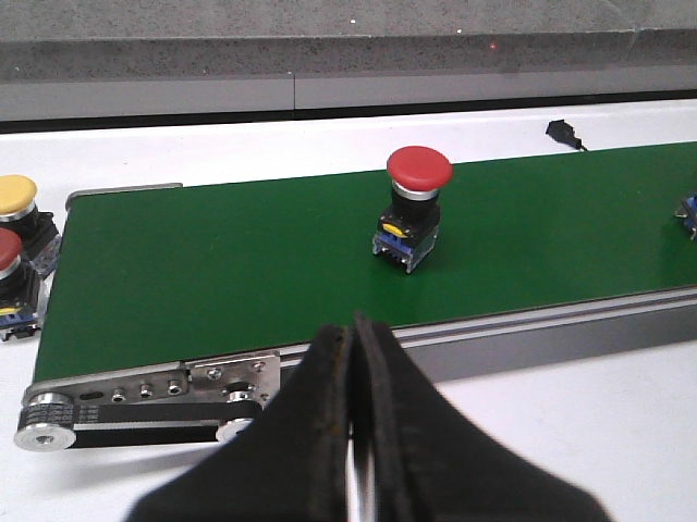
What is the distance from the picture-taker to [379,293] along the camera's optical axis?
0.338 metres

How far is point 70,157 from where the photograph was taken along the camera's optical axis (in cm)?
51.8

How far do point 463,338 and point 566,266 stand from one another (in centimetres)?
9.0

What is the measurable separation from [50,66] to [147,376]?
359 mm

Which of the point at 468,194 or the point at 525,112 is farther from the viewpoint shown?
the point at 525,112

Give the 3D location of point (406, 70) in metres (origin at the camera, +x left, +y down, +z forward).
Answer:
(-0.062, -0.182, 0.581)

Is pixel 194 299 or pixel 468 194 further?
pixel 468 194

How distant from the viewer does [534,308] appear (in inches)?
13.33

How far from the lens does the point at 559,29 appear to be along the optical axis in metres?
0.587

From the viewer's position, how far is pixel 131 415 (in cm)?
28.3

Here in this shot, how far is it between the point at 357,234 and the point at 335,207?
0.104ft

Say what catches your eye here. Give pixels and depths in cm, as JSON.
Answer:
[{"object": "belt", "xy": [217, 272], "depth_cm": 34.2}, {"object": "red button", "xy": [10, 276], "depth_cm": 34.3}, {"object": "yellow button", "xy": [20, 212], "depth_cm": 37.4}]

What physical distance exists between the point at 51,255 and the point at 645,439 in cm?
44.2

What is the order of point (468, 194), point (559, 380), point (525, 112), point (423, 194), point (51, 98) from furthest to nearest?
1. point (525, 112)
2. point (51, 98)
3. point (468, 194)
4. point (559, 380)
5. point (423, 194)

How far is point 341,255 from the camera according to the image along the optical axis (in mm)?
360

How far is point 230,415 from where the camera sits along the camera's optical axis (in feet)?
0.983

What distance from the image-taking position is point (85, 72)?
513 mm

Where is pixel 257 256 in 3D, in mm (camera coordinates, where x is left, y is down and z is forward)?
(61, 11, 355)
